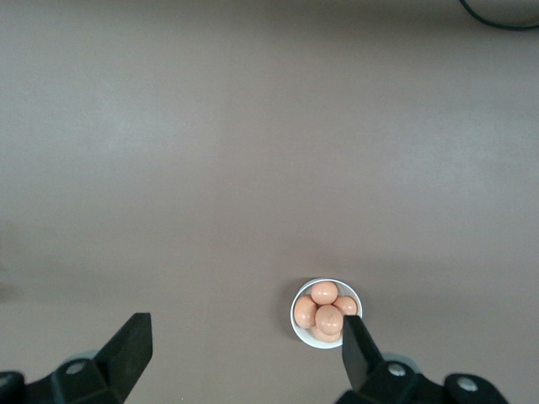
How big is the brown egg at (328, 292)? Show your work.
Actual size ≈ 4.4 cm
Opposite edges: (311, 292), (338, 292)
Size in the image = 338 - 311 = 27 px
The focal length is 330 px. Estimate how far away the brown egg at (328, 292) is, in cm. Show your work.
Distance from the camera = focal length × actual size / size in the image = 330 × 4.4 / 27 = 53.8 cm
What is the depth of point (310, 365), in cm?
58.4
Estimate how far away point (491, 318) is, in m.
0.585
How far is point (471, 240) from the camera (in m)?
0.571
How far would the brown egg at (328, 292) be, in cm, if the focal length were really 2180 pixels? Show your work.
Distance from the camera = focal length × actual size / size in the image = 2180 × 4.4 / 27 = 355.3 cm
